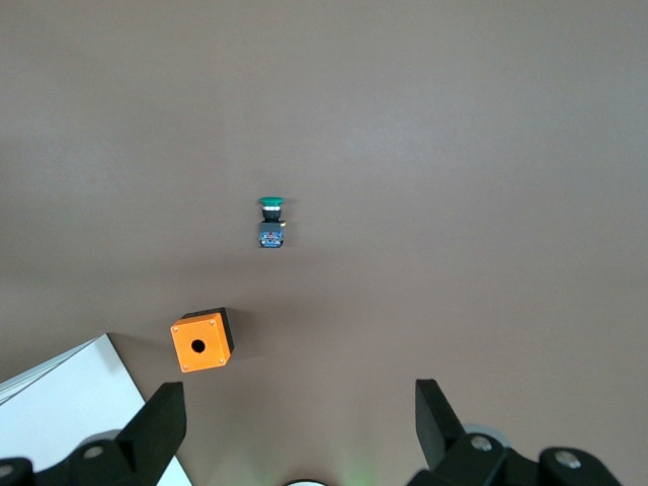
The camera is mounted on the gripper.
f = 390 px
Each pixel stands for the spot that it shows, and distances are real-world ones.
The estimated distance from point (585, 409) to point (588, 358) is 10 cm.
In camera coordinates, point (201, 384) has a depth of 69 cm.
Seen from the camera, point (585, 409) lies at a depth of 69 cm.
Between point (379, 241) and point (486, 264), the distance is 18 cm.
